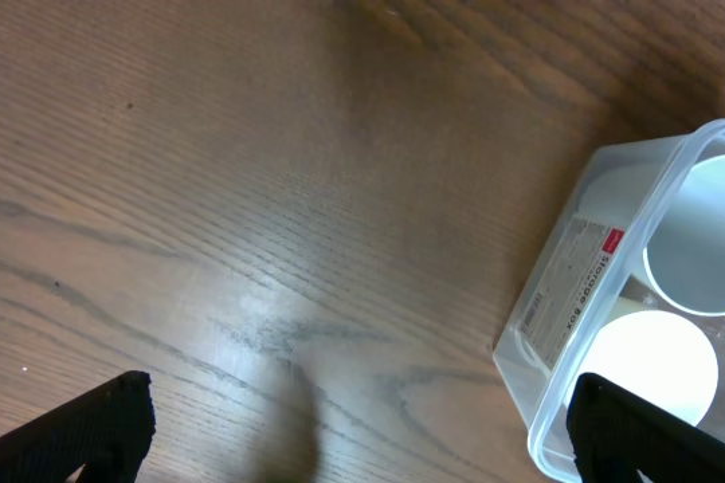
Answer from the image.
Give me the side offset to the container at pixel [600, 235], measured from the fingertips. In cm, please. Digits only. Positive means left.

-12.6

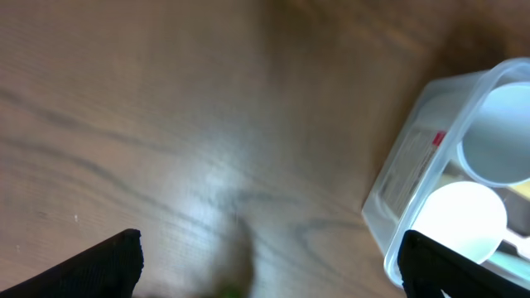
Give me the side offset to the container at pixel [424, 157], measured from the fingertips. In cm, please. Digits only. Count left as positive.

-12.6

